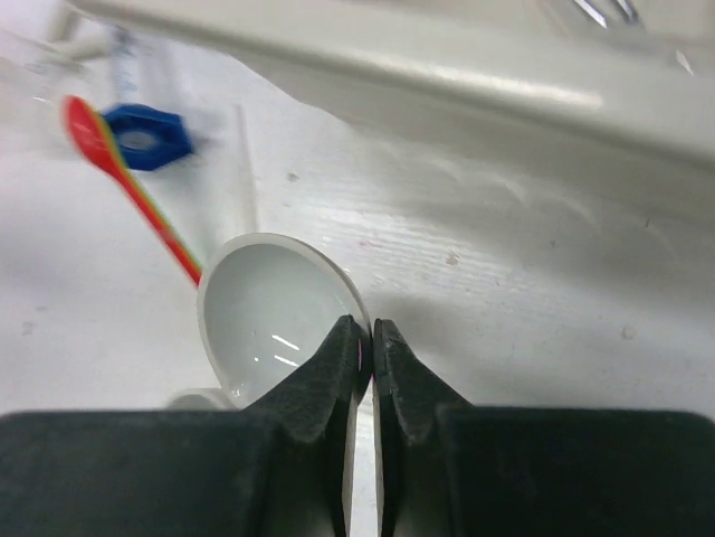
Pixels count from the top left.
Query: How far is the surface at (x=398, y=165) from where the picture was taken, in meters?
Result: 0.233 m
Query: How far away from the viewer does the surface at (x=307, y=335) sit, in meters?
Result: 0.169 m
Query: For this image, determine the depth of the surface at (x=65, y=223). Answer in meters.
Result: 0.306 m
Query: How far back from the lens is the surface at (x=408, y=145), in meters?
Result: 0.232 m
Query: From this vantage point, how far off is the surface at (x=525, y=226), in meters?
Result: 0.211 m
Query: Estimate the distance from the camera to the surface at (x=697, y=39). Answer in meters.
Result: 0.189 m
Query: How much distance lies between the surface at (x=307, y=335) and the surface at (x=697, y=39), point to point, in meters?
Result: 0.194 m
